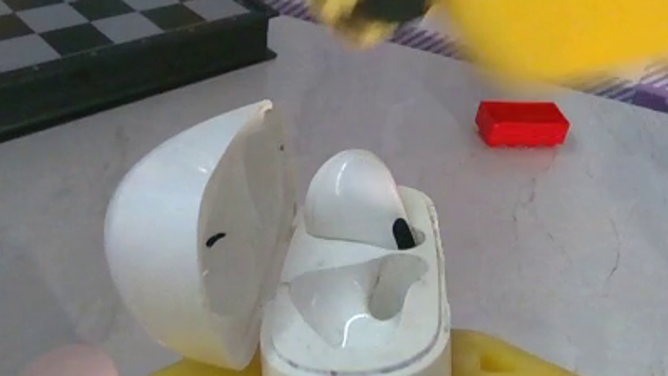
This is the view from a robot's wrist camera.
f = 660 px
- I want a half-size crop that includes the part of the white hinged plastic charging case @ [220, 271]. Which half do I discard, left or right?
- Right
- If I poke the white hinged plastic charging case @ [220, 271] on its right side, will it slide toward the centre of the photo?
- No
